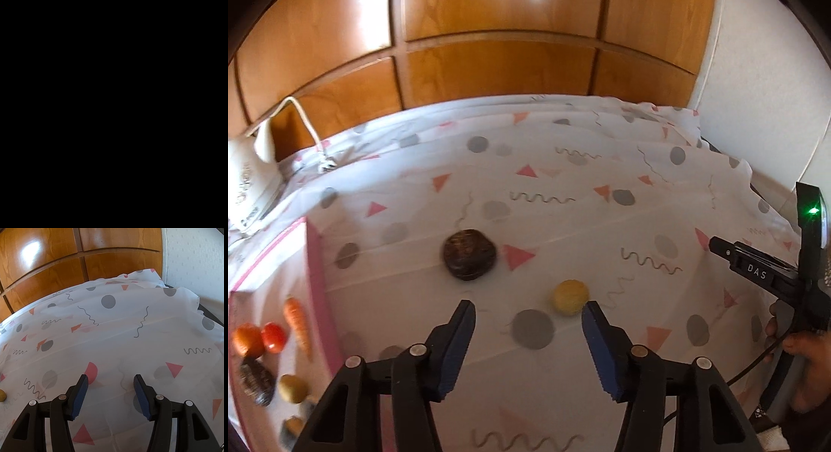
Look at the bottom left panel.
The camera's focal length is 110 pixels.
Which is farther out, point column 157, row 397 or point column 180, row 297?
point column 180, row 297

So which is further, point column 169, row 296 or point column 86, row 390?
point column 169, row 296

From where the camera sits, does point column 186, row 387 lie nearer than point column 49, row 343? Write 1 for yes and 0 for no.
1

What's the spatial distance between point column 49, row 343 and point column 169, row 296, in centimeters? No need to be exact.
26 centimetres

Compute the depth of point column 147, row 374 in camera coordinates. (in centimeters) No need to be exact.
12 centimetres

